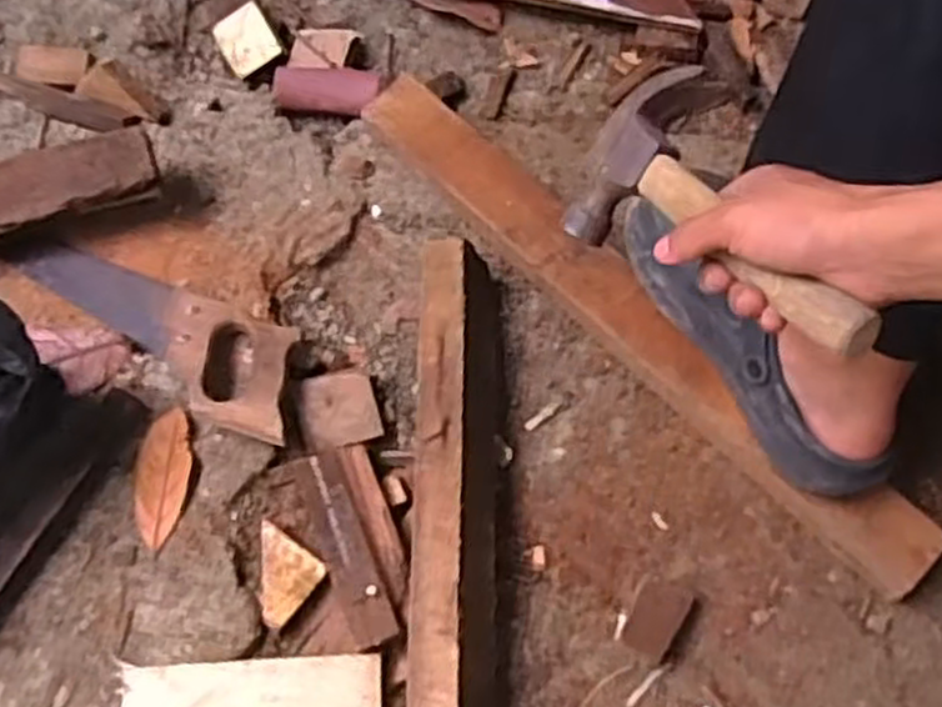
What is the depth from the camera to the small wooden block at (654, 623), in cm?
72.0
